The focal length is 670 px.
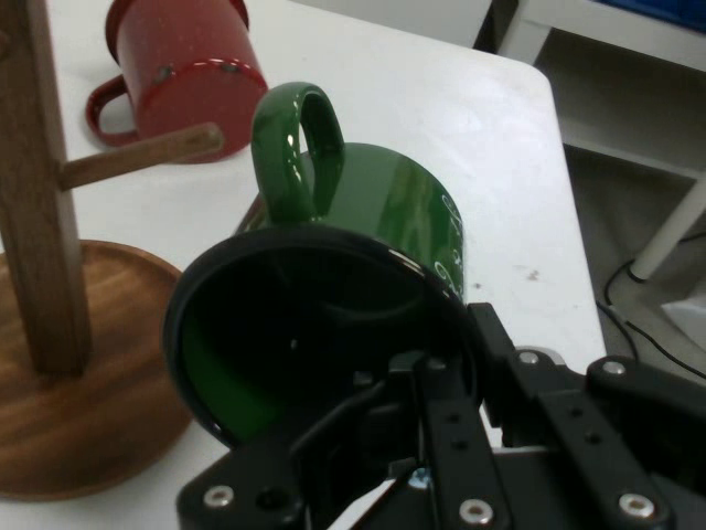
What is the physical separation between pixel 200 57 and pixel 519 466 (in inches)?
13.66

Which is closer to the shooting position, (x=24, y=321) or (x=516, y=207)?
(x=24, y=321)

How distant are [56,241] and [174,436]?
0.12m

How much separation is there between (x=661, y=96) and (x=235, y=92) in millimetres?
1539

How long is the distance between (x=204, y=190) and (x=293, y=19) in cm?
27.7

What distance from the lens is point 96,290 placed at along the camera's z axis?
1.207ft

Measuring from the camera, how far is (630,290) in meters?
1.50

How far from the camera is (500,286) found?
0.48 metres

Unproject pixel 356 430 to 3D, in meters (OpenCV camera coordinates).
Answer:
(0.001, 0.035, 0.143)

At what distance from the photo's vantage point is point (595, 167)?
180.5cm

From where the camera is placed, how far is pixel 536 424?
131 mm

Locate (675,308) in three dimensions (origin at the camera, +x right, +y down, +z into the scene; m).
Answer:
(0.685, 0.095, 1.433)

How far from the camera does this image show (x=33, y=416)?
317mm

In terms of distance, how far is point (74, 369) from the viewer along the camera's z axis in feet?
1.09

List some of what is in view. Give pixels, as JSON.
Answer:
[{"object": "outer wall", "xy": [442, 239]}]

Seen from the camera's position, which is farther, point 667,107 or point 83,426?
point 667,107

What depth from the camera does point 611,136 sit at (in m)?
1.51

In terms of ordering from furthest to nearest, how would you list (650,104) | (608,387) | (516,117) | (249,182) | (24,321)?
1. (650,104)
2. (516,117)
3. (249,182)
4. (24,321)
5. (608,387)
